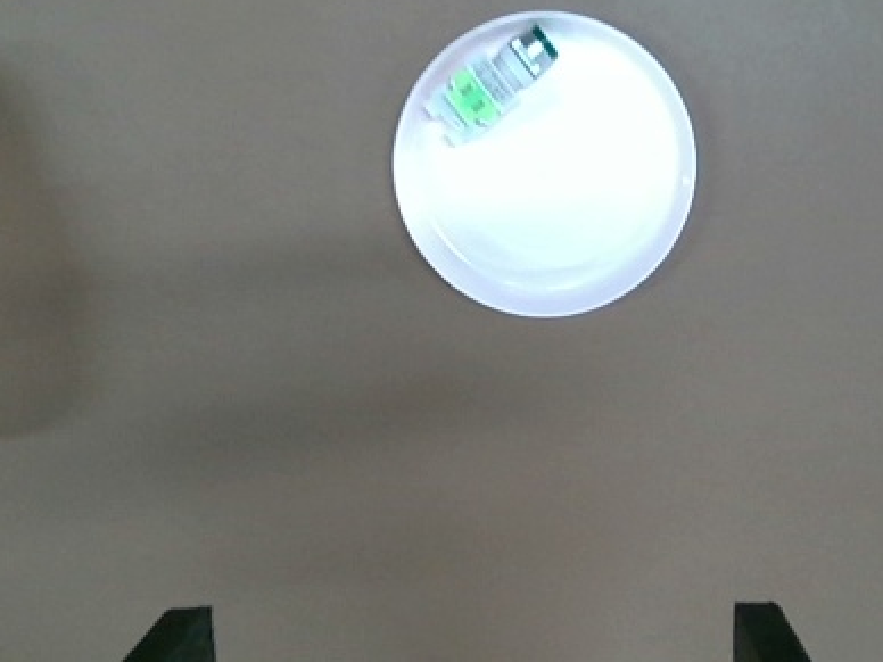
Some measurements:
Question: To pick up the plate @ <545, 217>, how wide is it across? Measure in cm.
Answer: Approx. 18.3 cm.

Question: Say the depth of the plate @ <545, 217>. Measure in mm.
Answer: Approx. 551 mm.

